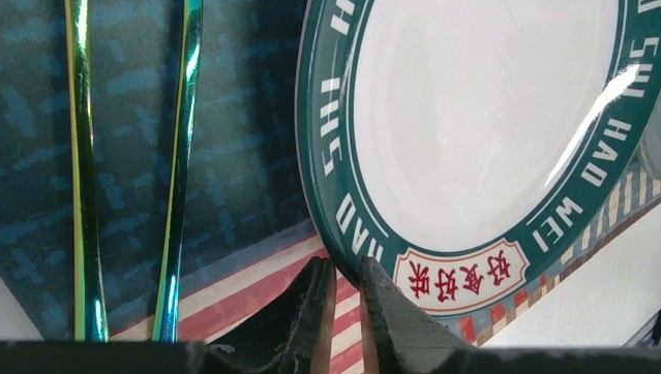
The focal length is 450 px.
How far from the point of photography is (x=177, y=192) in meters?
0.128

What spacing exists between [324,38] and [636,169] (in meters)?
0.275

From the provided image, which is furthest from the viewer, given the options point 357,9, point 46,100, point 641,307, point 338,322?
point 641,307

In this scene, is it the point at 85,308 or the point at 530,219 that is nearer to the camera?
the point at 85,308

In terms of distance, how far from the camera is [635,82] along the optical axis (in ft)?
0.664

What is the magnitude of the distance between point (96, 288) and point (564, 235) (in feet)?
0.661

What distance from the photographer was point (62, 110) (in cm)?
10.7

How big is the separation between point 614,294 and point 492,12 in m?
0.310

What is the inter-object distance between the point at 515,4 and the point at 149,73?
0.133 metres

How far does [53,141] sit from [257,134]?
52 millimetres

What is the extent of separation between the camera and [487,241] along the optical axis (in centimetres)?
20.4

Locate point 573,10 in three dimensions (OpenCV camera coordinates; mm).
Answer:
(100, -73, 183)

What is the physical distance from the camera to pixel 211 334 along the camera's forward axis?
15.2 cm

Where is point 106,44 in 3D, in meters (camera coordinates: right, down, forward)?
(-0.052, -0.033, 0.108)

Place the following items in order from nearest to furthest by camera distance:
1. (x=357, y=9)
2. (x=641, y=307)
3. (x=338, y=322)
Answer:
1. (x=357, y=9)
2. (x=338, y=322)
3. (x=641, y=307)

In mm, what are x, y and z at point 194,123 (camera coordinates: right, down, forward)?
(-37, -17, 126)

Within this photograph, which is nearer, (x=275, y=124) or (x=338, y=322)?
(x=275, y=124)

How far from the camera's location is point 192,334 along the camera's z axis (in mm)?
148

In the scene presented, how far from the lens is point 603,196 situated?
215 millimetres

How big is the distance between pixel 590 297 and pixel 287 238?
0.935ft

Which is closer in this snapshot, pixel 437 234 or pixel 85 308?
pixel 85 308

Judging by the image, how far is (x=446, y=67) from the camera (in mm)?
161

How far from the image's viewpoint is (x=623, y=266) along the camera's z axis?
1.146 ft
